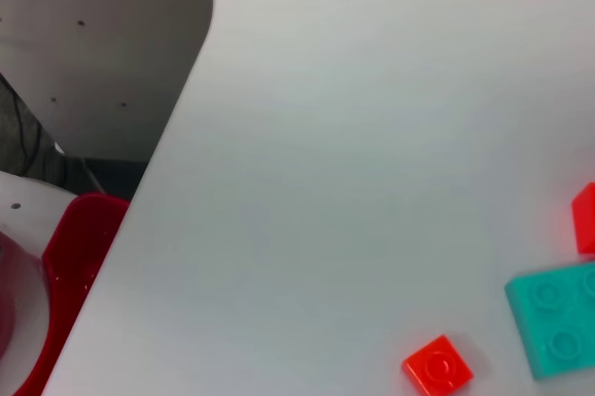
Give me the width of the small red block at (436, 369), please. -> 0.6 inches
